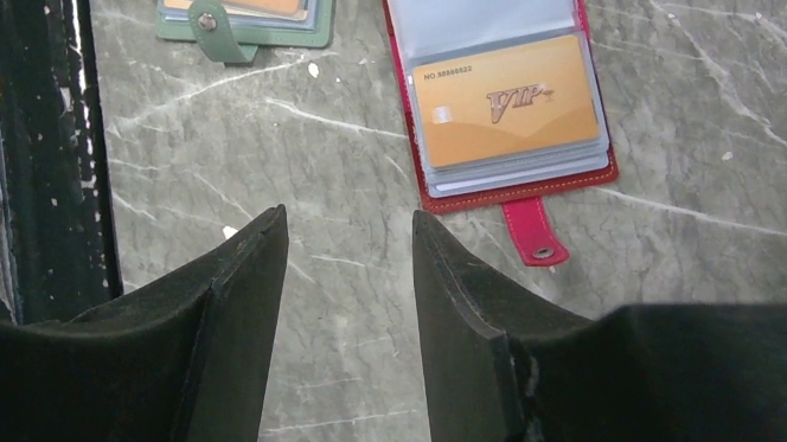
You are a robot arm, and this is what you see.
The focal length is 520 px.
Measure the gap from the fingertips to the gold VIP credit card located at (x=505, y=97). 5.8 in
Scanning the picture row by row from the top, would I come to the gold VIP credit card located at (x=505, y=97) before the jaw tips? yes
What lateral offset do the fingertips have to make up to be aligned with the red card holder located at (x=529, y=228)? right: 3.6 in
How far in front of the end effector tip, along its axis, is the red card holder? 2.6 in
